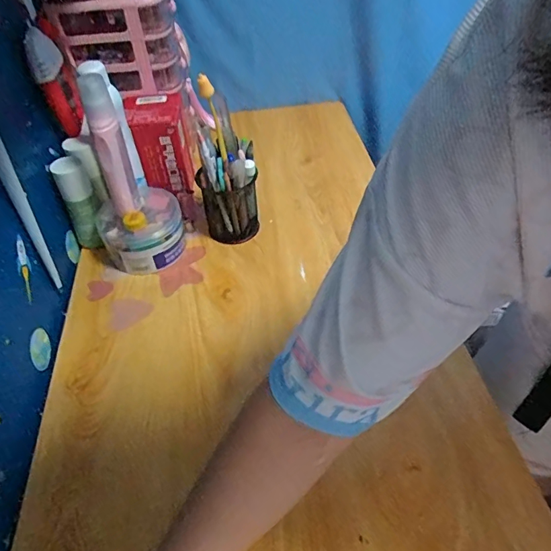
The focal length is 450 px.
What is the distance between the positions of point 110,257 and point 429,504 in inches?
21.65

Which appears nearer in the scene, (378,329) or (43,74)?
(378,329)

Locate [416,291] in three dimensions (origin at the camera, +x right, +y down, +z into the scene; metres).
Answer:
(0.078, 0.009, 0.251)

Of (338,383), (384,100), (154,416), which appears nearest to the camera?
(338,383)

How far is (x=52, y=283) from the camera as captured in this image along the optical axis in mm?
626

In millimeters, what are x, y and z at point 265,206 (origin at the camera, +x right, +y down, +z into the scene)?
(-18, -117, 765)

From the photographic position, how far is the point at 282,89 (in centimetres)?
103.4

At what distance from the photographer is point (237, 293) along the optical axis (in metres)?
0.655

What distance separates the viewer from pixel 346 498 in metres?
0.443

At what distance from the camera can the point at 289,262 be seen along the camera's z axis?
0.688 meters

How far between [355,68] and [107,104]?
0.604 m

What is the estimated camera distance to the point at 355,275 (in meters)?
0.272

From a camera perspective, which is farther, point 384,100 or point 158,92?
point 384,100

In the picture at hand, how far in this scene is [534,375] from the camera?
529mm

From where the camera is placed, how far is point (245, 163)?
645 mm

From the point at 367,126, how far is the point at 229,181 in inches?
19.21

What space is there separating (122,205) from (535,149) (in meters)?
0.587

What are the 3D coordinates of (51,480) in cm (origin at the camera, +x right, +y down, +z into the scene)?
(-23.7, 21.7, 47.7)

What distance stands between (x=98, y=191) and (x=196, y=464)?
17.48 inches

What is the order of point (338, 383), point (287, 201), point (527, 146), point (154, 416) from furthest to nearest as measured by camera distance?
point (287, 201) > point (154, 416) > point (338, 383) > point (527, 146)

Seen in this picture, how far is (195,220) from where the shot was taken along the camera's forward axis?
0.778 metres

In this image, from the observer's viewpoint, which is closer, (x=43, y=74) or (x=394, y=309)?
(x=394, y=309)

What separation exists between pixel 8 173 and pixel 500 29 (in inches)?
21.38
